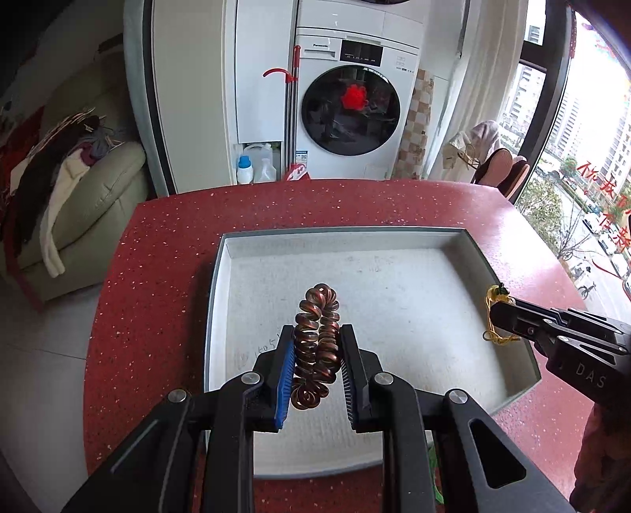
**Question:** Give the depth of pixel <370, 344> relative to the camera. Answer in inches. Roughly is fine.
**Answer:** About 8 inches.

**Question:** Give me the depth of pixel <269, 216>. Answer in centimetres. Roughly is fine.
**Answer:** About 31 centimetres.

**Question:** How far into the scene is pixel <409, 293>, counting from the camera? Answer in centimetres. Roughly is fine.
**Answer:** About 24 centimetres.

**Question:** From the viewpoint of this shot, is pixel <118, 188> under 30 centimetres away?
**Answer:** No.

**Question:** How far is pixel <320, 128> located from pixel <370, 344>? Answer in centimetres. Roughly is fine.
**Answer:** About 113 centimetres.

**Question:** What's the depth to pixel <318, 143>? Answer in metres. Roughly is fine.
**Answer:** About 1.10 metres.

